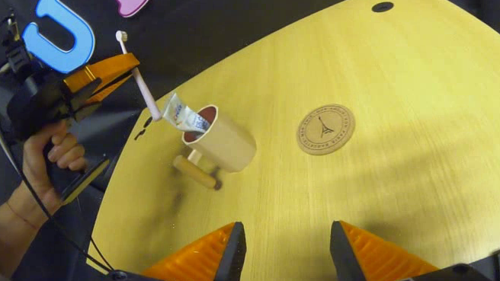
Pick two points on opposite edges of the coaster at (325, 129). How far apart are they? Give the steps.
Real size ≈ 8.6 cm
Opposite edges: (297, 139), (354, 120)
Size in pixels = √((354 − 297)² + (139 − 120)²) = 60 px
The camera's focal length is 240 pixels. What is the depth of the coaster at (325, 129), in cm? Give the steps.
Depth = focal length × real size ÷ size in pixels = 240 × 8.6 ÷ 60 = 34.4 cm
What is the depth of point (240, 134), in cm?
36.6
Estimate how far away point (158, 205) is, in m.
0.437
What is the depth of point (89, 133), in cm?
90.5
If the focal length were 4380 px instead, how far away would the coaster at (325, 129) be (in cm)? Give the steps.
Depth = focal length × real size ÷ size in pixels = 4380 × 8.6 ÷ 60 = 627.8 cm
